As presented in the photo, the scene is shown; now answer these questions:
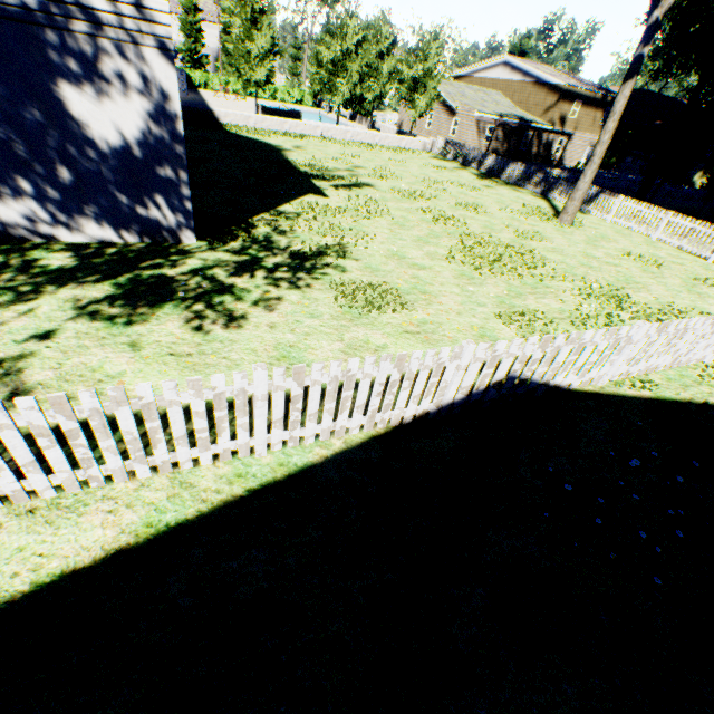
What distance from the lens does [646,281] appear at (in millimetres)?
11672

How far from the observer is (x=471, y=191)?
19.5 m

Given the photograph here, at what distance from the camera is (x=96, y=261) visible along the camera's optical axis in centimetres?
709

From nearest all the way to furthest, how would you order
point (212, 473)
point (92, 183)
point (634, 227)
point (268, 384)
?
point (268, 384)
point (212, 473)
point (92, 183)
point (634, 227)

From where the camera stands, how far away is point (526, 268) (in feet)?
35.3

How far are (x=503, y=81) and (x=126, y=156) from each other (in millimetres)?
50676

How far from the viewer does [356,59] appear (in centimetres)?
2708

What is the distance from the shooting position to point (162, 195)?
25.2 ft

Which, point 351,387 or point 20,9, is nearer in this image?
point 351,387

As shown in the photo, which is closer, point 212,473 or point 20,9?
point 212,473

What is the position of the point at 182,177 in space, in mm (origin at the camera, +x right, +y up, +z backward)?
(-3733, 3828, -7633)

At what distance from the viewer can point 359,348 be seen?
6141mm

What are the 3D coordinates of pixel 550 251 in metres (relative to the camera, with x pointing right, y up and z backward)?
(6.89, 3.75, -12.70)

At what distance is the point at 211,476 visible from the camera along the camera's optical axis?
383 cm

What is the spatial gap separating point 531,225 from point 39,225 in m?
16.4

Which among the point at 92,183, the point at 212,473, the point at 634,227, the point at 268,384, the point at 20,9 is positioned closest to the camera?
the point at 268,384

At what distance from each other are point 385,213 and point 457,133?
30425mm

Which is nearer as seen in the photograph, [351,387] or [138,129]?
[351,387]

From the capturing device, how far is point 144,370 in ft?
16.1

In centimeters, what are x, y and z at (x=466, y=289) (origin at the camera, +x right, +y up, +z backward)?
(273, 168, -887)

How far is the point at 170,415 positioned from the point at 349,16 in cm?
3289

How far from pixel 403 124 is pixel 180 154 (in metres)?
46.4

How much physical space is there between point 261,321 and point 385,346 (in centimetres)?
223
